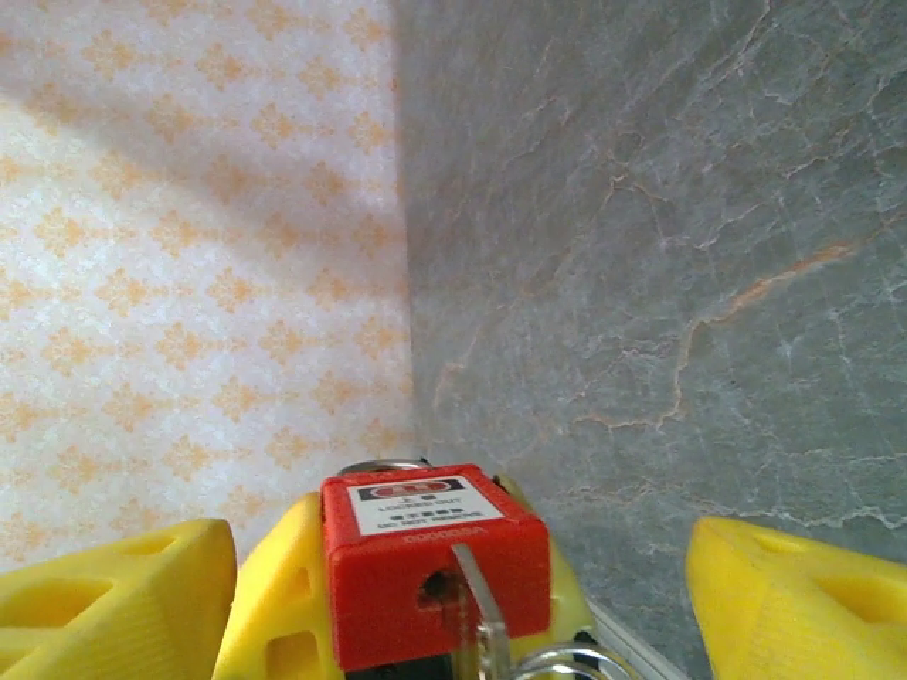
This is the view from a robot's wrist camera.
How far are the gripper fingertips from the white label near <440, 502> in centimetres? Digits only.
1.7
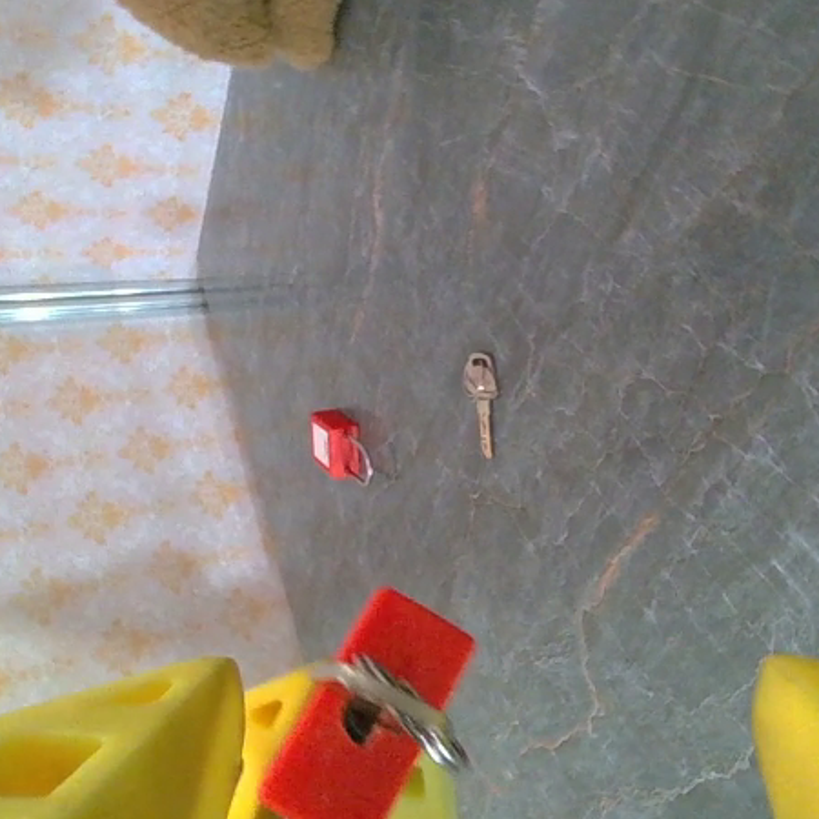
How far are the gripper fingertips from the plush toy near <224, 28> in centimetres? Digits only.
42.0
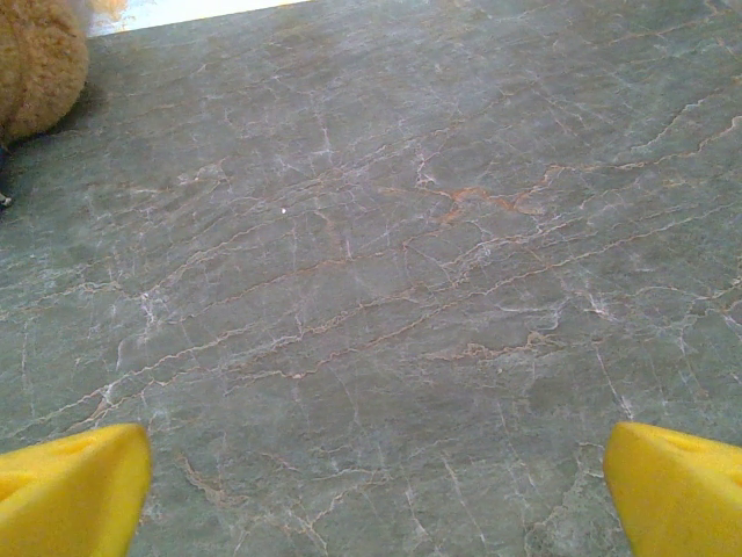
How far are the gripper fingertips from the brown plush toy near <42, 35> in centimetres? Digits only.
30.9
